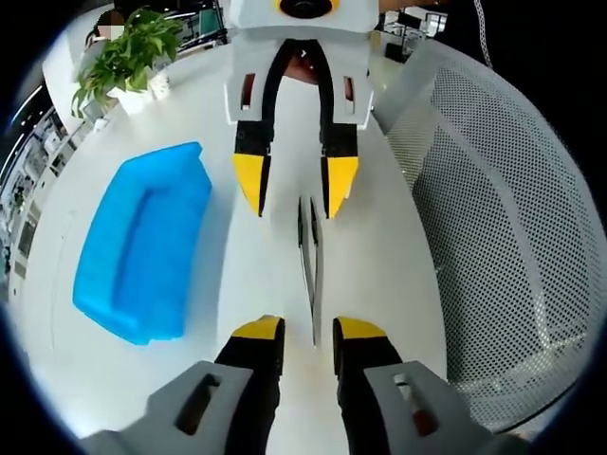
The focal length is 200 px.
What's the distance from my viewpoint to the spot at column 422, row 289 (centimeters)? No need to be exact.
~14 cm
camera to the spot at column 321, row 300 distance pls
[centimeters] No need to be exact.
~14 cm
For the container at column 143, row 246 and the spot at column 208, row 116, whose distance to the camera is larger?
The spot at column 208, row 116
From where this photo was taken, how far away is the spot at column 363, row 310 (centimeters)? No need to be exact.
~13 cm
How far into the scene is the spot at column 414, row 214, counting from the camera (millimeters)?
~172 mm
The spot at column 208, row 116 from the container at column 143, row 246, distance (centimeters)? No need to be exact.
~24 cm
